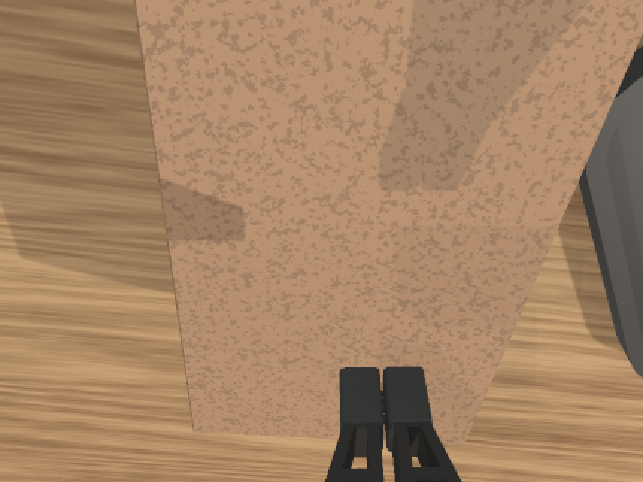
In this picture, how far from the camera is point [466, 412]? 0.214 m
I want to know how far point [164, 348] is from the camera. 0.304 m
How far does the camera sit from the box near [375, 99]? 0.127 m
Determine the distance from the box near [375, 99] to point [36, 437]. 0.355 m
How far back from the lens is point [530, 235]? 0.153 m
Which sits closer to the camera, point [36, 437] or point [469, 103], in this frame? point [469, 103]
